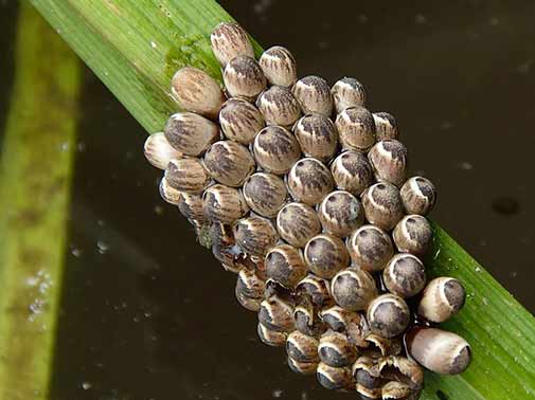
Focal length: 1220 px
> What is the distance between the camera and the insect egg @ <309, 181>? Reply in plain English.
Its depth is about 2.5 inches.
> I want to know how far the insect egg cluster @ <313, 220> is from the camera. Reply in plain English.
Around 2.5 inches.
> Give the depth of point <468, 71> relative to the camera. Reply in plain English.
Somewhere near 3.6 inches.
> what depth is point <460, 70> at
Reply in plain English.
It's 3.6 inches away.
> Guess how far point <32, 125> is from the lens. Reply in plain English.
Its depth is about 3.5 inches.
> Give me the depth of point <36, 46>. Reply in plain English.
Around 3.5 inches.
